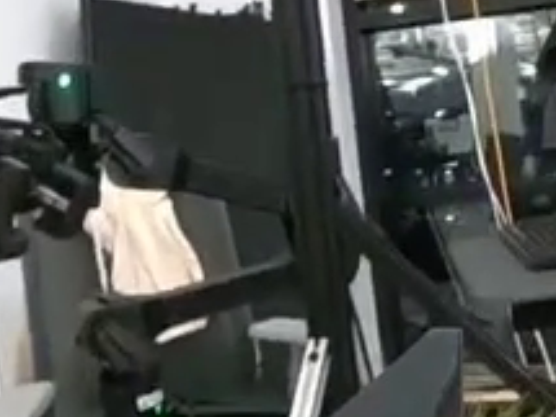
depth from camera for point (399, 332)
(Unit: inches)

144.1 in.

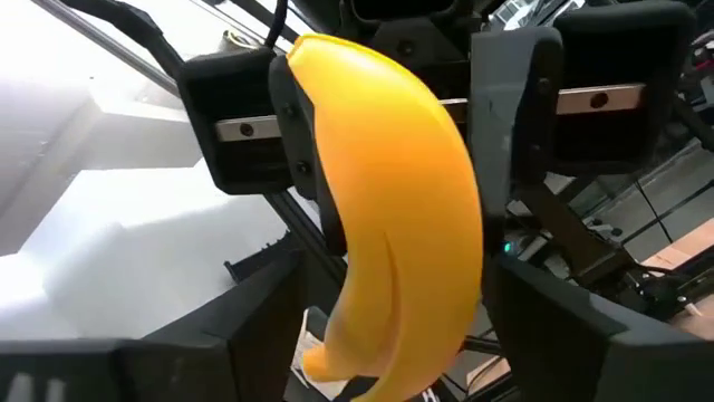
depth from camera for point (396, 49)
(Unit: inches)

5.2 in.

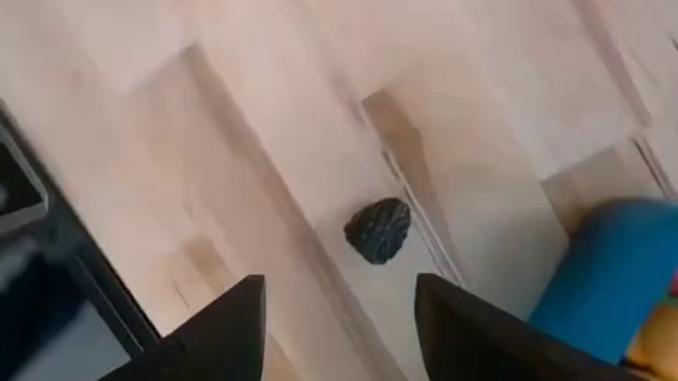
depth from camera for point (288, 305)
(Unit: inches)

8.2 in.

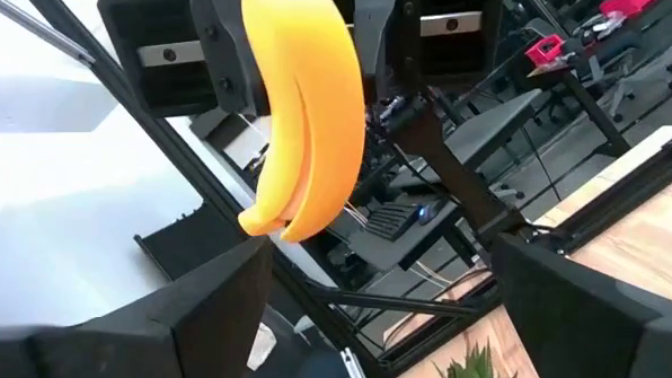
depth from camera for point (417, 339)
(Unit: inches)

28.5 in.

